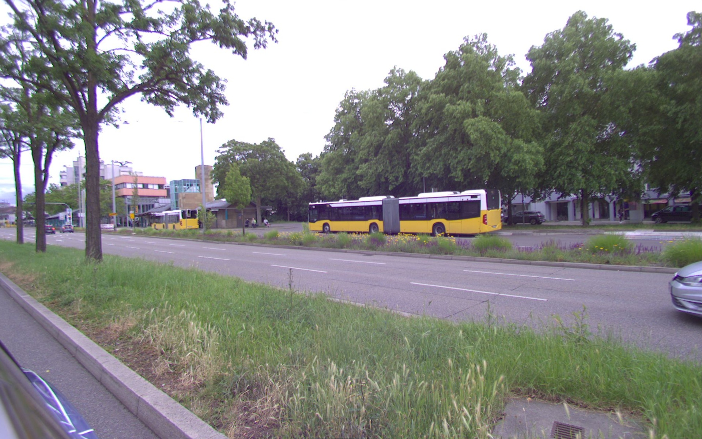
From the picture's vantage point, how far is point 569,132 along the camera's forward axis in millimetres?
25452

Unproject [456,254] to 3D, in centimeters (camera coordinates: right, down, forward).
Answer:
(455, 143, 1490)

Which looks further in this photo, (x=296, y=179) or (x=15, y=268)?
(x=296, y=179)

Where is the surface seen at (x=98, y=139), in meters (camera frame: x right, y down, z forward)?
(-7.72, -2.40, 11.40)

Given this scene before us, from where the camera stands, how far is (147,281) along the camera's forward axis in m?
7.51

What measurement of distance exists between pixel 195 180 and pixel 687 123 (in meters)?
70.4

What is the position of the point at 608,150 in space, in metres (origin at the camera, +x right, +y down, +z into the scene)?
(20.78, -5.17, 28.88)

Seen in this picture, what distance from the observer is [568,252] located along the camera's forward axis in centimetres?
1348

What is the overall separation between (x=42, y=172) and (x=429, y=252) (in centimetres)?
1819

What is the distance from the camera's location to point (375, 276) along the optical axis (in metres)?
10.1

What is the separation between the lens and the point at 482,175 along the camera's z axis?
84.2ft

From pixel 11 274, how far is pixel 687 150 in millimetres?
35998

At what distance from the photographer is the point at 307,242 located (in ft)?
70.4

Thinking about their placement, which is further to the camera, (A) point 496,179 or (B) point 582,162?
(A) point 496,179

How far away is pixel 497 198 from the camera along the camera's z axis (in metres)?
24.1

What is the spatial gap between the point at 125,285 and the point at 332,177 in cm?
3128

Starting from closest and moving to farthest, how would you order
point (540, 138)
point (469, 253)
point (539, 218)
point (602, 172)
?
point (469, 253) < point (602, 172) < point (540, 138) < point (539, 218)

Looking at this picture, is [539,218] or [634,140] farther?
[539,218]

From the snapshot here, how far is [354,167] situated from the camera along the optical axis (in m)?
37.3

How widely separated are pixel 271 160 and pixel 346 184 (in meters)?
15.8

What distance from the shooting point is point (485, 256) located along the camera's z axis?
1411 cm

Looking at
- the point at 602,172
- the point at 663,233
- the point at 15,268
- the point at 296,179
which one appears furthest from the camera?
the point at 296,179

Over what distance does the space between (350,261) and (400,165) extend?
19426 mm
